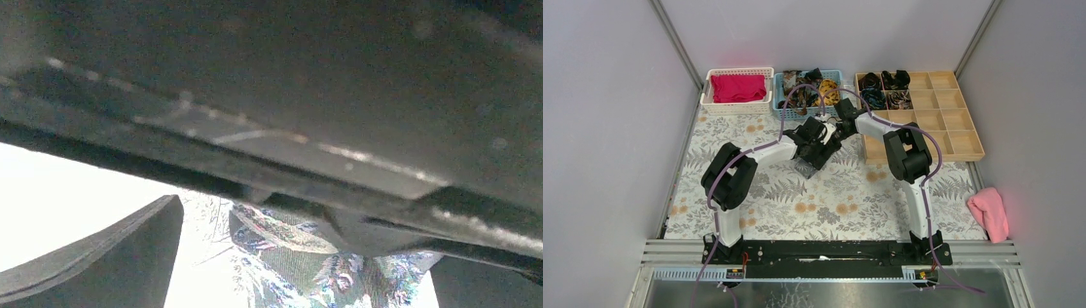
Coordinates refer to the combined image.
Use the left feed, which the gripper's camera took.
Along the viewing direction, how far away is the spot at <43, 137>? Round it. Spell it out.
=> Five centimetres.
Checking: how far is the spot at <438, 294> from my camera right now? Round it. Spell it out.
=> Thirteen centimetres.
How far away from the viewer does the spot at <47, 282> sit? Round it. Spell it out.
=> Eight centimetres.
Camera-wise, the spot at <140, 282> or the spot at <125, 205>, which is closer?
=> The spot at <140, 282>.
